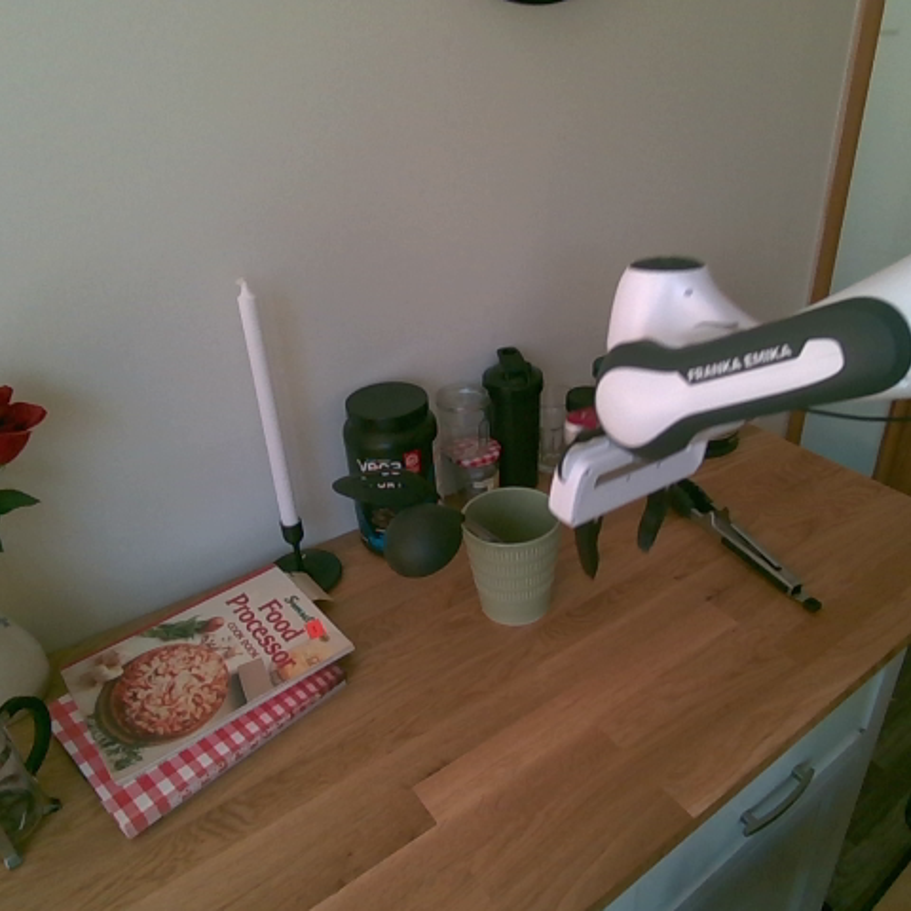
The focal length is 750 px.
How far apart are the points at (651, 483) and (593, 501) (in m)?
0.084
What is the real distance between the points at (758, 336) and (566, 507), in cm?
29.8
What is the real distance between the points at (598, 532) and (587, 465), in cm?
10.6
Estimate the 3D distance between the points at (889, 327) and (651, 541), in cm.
46.7
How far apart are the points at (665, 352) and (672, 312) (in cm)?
11.6
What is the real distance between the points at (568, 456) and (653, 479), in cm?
12.7
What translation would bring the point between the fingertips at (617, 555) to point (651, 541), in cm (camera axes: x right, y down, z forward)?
4.1, -1.4, 0.9
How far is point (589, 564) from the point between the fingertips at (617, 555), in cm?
5.0
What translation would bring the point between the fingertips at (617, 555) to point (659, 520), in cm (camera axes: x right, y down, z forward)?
4.8, -4.0, -0.2
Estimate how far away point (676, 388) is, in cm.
55.9
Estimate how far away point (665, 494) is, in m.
0.845
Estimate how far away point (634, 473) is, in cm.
78.0
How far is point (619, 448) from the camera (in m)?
0.745
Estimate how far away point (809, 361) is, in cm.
48.3
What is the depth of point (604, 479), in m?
0.754
